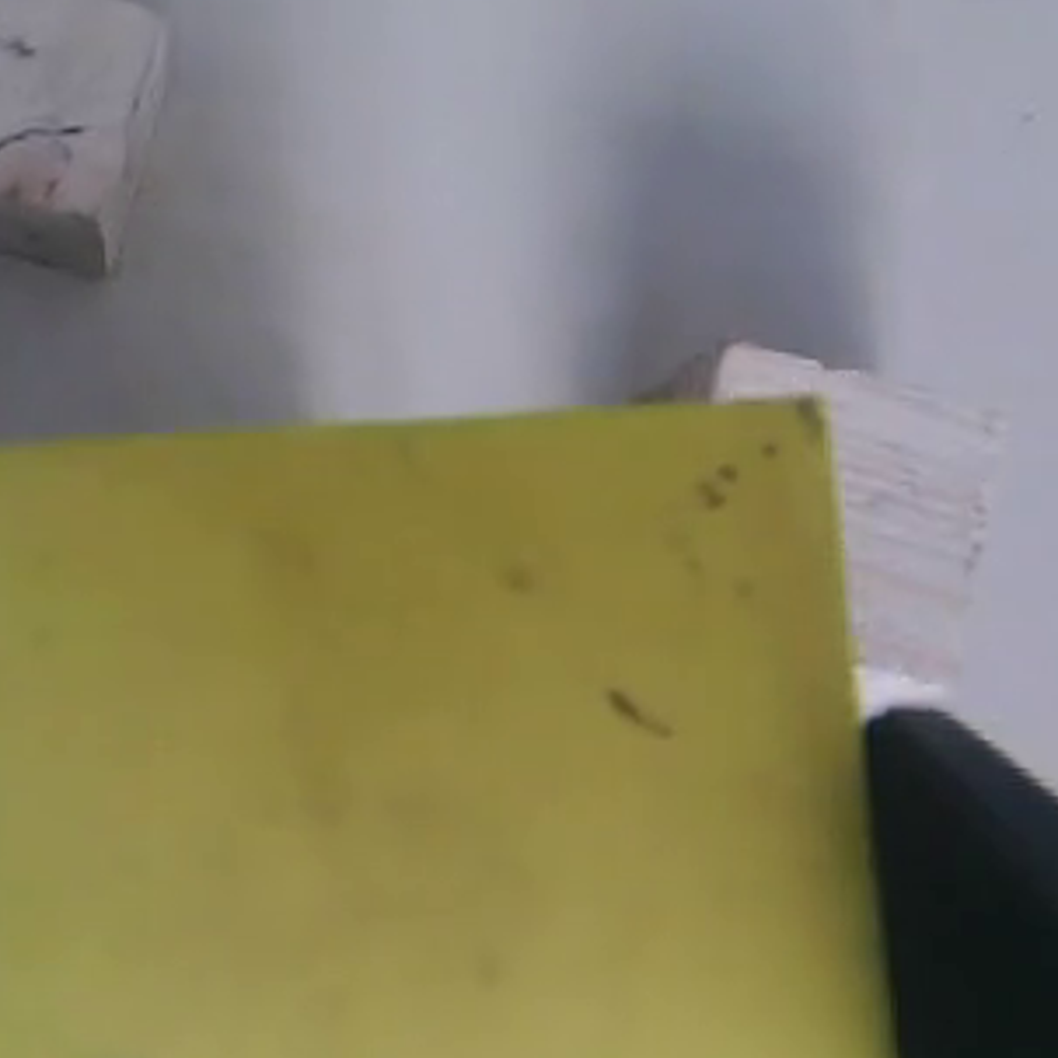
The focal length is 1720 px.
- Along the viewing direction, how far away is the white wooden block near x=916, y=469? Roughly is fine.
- 29 centimeters
